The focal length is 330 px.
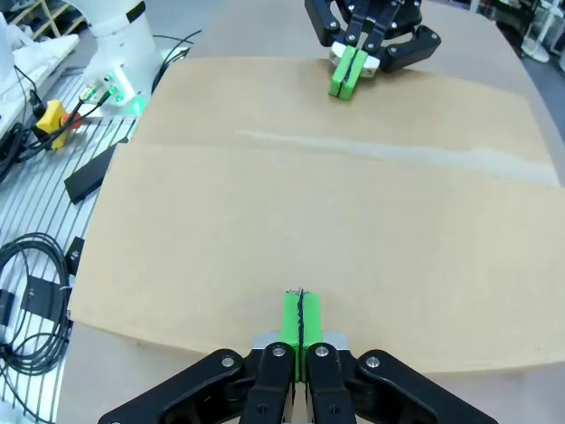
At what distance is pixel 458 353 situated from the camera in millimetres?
133

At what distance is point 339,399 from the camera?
0.08 metres

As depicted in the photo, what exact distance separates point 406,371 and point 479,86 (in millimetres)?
273

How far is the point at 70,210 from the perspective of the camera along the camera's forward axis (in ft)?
1.63

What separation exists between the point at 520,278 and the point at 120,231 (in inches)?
9.18

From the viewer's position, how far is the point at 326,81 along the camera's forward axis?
0.25 m

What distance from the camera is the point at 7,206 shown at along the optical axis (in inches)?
20.08

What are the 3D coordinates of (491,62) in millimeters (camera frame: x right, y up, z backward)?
(361, 262, -447)

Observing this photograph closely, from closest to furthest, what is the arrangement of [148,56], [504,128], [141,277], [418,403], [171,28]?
[418,403] < [141,277] < [504,128] < [148,56] < [171,28]

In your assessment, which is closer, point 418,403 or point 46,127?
point 418,403

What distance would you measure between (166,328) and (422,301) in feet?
0.43

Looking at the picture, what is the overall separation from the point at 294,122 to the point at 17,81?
88.0cm

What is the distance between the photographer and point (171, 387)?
0.09m

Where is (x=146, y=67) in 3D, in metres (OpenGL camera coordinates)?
(-0.272, 0.292, -0.579)

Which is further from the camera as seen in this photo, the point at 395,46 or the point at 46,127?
the point at 46,127

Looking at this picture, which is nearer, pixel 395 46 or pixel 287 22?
pixel 395 46

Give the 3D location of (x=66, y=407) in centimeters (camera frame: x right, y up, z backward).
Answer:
(-20.1, -17.9, -21.7)

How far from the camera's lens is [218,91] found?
0.833ft

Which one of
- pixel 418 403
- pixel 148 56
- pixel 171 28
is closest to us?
pixel 418 403

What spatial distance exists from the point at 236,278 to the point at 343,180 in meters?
0.08

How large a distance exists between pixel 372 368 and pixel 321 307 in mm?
57

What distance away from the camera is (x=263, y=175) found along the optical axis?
19.5 centimetres

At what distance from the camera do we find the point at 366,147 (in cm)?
21.9
